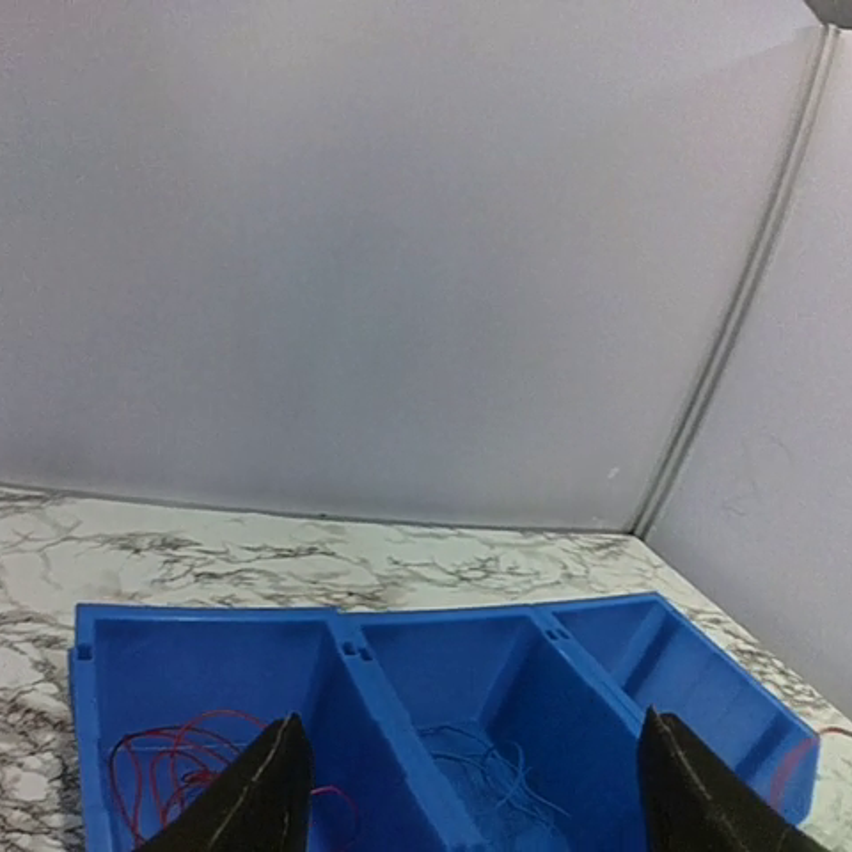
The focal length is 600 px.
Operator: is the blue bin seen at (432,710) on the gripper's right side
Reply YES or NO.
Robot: NO
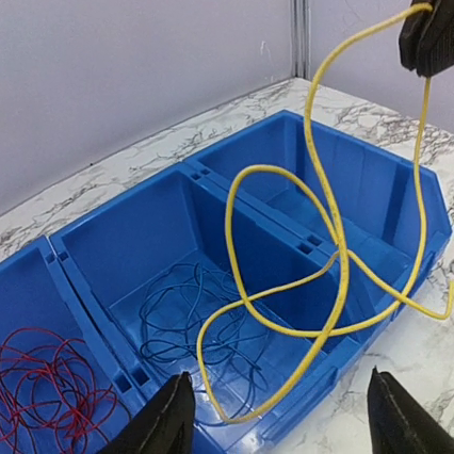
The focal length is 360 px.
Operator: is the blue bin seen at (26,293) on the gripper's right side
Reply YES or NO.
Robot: NO
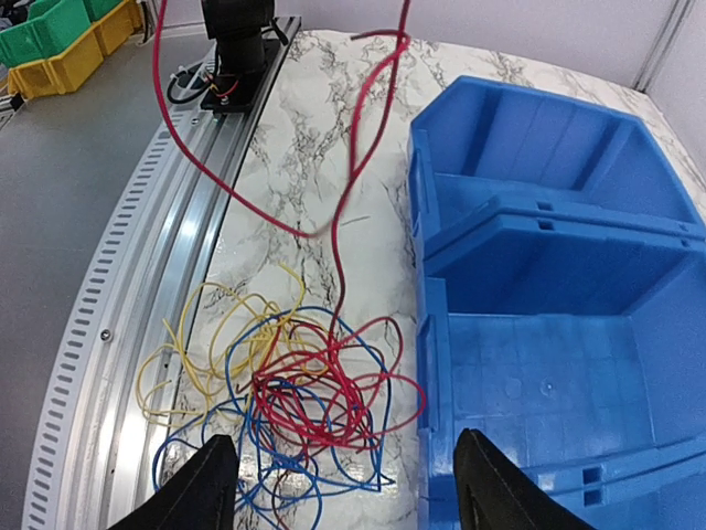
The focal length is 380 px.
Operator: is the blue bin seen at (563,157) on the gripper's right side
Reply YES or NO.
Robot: YES
